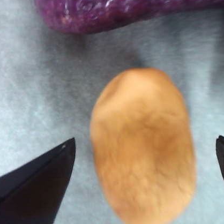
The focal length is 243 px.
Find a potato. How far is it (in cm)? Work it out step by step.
Location: (142, 146)
Edge pixels: (93, 155), (192, 139)
Apparent span = sqrt((192 - 93)^2 + (155 - 139)^2) = 100 px
True span ≈ 5.4 cm
Distance from the camera = focal length * true span / apparent span = 243 * 5.4 / 100 = 13.1 cm
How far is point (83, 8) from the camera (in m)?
0.130
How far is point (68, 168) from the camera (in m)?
0.120
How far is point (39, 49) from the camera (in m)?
0.170
